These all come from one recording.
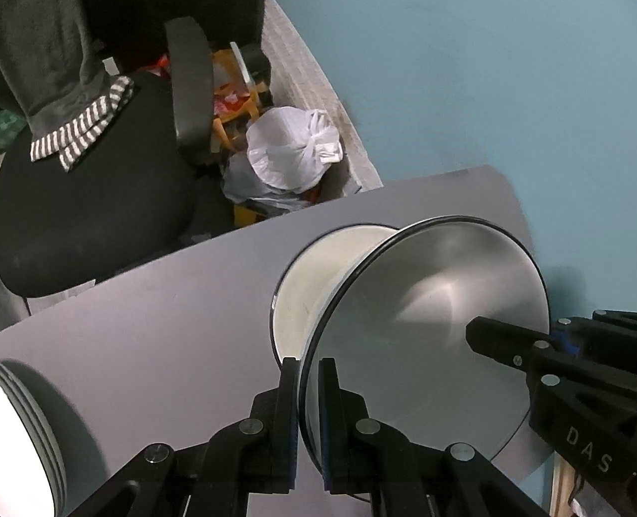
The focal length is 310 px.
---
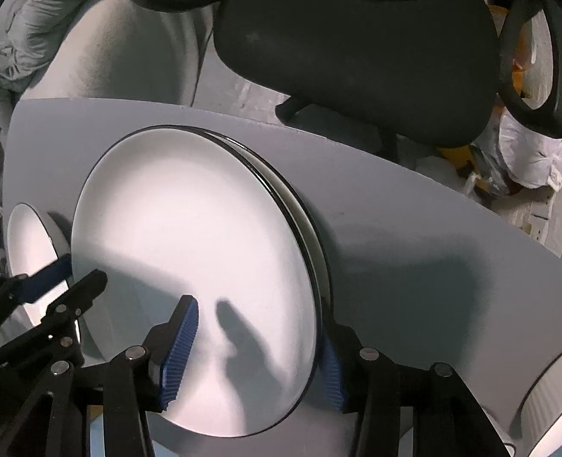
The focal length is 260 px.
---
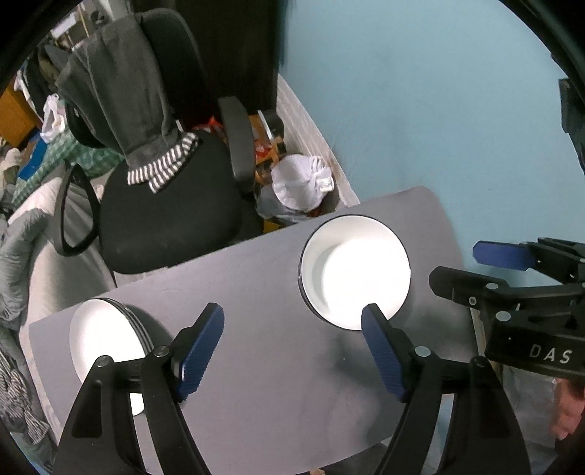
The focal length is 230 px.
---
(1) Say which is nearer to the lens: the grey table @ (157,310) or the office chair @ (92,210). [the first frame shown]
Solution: The grey table
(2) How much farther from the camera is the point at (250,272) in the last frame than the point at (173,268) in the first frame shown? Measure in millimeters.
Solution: 74 mm
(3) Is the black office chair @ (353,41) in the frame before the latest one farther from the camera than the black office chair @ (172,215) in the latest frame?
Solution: Nope
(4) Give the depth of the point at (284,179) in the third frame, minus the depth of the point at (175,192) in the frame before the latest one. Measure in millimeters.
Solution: 559 mm
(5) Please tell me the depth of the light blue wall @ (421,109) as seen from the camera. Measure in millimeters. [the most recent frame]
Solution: Around 273 mm
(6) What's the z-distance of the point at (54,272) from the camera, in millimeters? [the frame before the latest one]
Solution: Around 132 mm
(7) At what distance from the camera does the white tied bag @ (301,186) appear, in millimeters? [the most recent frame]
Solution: Around 673 mm
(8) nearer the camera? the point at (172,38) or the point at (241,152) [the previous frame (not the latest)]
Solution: The point at (241,152)
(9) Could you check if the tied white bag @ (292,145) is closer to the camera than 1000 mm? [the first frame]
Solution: Yep
